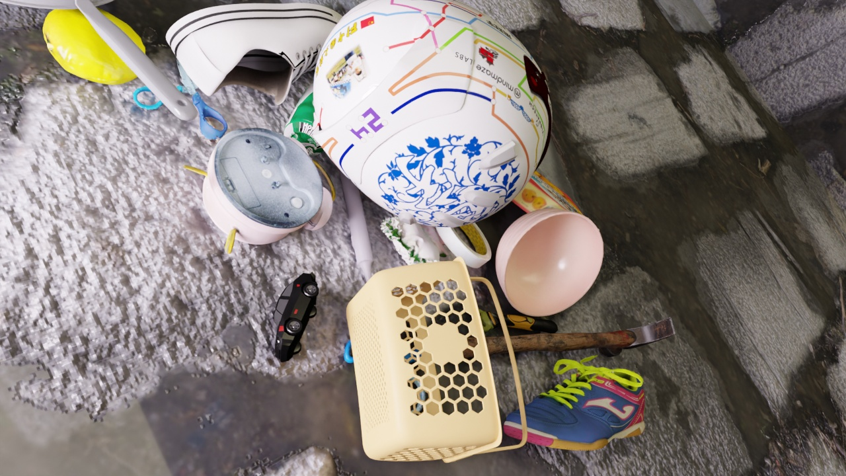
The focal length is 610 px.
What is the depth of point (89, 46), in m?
0.583
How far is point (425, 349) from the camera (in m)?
0.538
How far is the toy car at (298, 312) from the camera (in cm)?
58.8
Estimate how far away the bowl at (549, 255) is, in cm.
81.3
